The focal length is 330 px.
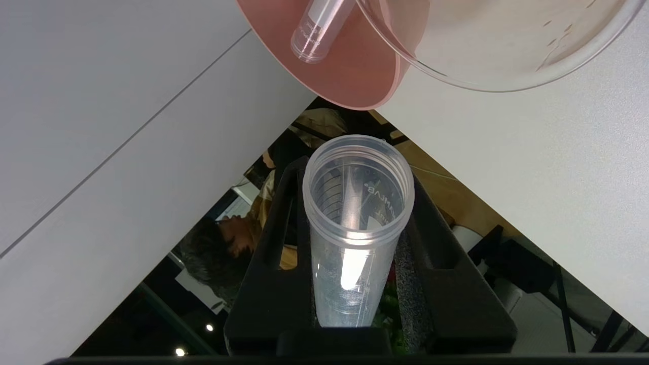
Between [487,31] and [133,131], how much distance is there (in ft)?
1.159

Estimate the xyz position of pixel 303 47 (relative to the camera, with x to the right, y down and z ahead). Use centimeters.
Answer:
(-1.3, -10.1, 24.9)

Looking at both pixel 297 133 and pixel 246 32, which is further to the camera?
pixel 297 133

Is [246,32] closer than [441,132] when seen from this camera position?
No

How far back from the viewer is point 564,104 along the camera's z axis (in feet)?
0.699

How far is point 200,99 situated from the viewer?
422 millimetres

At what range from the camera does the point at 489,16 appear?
8.06 inches

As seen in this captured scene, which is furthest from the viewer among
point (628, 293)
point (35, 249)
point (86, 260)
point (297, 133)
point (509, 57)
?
point (297, 133)

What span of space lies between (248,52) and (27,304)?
0.442 metres

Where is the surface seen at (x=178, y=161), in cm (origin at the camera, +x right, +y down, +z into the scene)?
(-21.1, -2.8, 48.3)

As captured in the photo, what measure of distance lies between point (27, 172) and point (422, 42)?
1.176 feet

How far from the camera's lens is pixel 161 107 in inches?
14.66

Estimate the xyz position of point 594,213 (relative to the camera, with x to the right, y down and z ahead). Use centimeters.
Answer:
(22.6, 2.8, 26.7)

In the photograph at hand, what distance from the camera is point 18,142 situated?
0.261 m

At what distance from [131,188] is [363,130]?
2.655 ft

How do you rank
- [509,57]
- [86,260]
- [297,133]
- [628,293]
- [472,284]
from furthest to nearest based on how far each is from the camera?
[297,133] → [86,260] → [628,293] → [509,57] → [472,284]

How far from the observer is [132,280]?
0.647 meters

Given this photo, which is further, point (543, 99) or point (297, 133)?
point (297, 133)

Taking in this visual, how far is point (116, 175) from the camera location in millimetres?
387

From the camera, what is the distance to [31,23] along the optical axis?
21.2 centimetres

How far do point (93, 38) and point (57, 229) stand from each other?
24.1 cm

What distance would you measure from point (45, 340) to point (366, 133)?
942 millimetres

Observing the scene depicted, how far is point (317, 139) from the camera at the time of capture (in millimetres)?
1030
